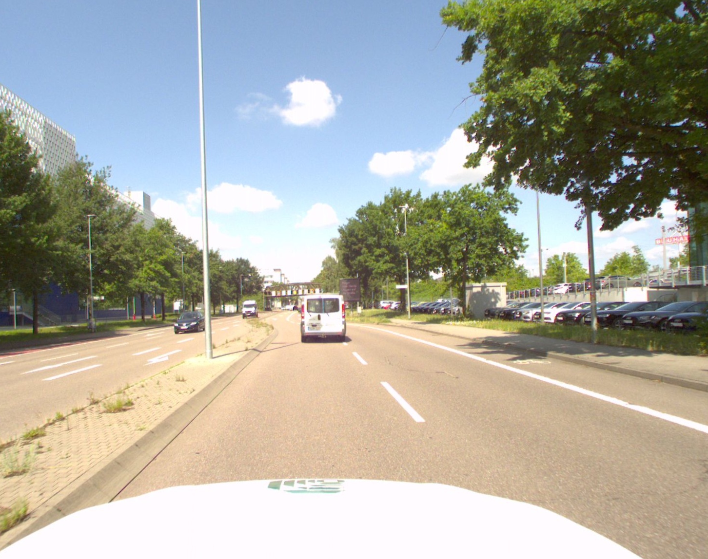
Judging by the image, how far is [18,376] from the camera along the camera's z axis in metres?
12.3

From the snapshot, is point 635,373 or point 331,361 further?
point 331,361

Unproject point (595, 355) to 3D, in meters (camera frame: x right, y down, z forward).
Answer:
(6.06, 1.96, 12.86)

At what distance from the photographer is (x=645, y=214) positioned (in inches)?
669

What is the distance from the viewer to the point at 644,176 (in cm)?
1491

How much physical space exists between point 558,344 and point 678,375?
249 inches

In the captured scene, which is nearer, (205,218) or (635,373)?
(635,373)

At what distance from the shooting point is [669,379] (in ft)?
31.4

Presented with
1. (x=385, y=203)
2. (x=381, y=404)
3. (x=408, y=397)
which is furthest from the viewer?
(x=385, y=203)

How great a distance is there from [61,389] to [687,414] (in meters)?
10.8

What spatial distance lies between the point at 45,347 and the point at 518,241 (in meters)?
29.1

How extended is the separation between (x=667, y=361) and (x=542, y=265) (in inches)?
615

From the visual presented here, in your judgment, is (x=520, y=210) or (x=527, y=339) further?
(x=520, y=210)

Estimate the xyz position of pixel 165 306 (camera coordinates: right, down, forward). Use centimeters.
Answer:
(-2981, 420, 7090)

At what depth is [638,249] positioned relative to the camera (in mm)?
62627

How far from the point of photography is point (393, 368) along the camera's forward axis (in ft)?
37.9

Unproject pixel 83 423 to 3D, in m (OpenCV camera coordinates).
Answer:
(-3.25, 1.71, 5.25)

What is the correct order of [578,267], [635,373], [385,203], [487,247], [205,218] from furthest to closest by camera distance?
[578,267] → [385,203] → [487,247] → [205,218] → [635,373]

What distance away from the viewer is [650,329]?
17.6 metres

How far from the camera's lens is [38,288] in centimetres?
3390

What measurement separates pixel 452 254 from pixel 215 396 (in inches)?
928

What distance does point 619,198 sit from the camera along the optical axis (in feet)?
52.8

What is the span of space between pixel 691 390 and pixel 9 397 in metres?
12.4
